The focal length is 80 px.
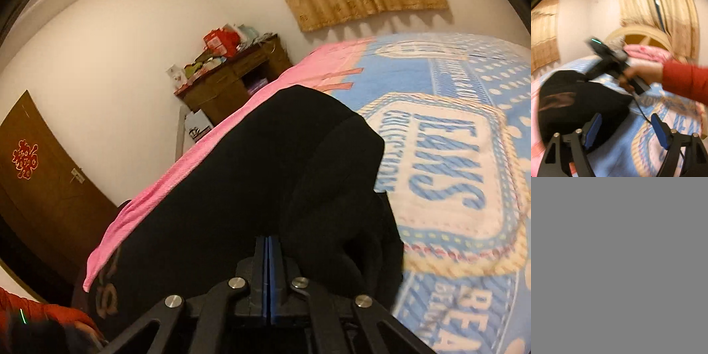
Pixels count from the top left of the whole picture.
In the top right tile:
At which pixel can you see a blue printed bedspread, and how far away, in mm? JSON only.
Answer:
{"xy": [621, 149], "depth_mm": 161}

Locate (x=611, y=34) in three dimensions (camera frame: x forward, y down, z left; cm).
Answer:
(149.7, -113.4, 17.7)

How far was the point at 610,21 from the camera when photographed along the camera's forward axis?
137.2 cm

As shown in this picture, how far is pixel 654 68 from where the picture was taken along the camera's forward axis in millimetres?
216

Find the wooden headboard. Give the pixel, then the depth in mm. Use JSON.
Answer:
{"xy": [641, 34], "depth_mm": 1140}

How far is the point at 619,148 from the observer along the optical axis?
165 millimetres

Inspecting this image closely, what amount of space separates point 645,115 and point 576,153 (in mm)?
234

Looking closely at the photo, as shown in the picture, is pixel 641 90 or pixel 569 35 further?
pixel 569 35

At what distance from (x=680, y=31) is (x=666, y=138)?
4.109 ft

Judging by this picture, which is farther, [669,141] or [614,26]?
[614,26]

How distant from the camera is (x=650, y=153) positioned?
0.466 ft

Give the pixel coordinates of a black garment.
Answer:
[586, 103]

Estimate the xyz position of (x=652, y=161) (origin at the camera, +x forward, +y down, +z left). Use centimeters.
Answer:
(12.3, 16.5, -7.2)

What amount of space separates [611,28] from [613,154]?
1949 mm

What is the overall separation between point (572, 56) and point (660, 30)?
6.611 ft

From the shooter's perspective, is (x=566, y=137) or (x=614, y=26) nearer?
(x=566, y=137)

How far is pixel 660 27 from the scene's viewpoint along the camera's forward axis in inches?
34.39

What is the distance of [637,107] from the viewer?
281 mm

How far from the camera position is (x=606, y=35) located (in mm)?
1605

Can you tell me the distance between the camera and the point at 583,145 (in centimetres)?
6.1
